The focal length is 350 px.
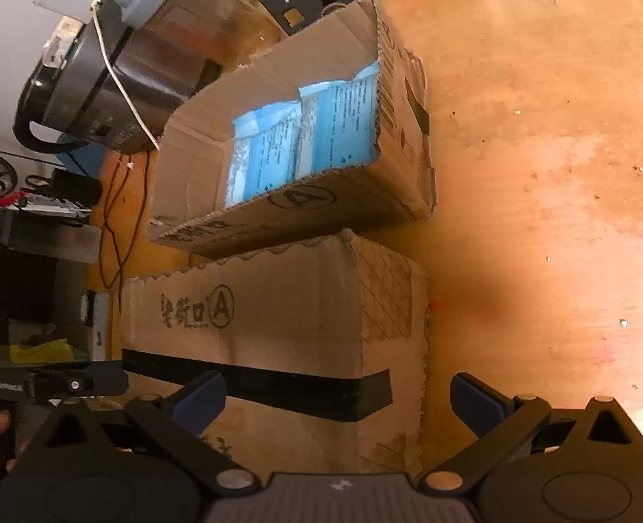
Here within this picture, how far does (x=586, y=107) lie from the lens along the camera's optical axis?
5.99 inches

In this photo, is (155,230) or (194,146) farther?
(194,146)

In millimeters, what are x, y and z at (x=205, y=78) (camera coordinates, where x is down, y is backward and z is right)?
(-223, -375, -141)

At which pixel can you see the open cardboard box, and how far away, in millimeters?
[341,207], 192 millimeters

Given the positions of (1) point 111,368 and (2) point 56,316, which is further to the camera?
(2) point 56,316

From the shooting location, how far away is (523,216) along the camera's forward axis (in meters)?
0.170

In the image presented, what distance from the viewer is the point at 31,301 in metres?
3.300

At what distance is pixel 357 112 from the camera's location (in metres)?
0.217

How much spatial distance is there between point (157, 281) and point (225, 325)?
0.277 ft

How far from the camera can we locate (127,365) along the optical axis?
0.782 ft

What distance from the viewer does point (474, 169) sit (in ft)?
0.630

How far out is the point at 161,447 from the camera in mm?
63

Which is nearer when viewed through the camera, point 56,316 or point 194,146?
point 194,146

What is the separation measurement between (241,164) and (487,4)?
0.245m

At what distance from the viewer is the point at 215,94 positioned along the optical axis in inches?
10.70

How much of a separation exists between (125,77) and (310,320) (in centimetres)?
33.8

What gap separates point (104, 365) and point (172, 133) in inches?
8.34

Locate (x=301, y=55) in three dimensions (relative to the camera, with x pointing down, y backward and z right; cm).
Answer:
(-15.0, -22.7, -1.6)
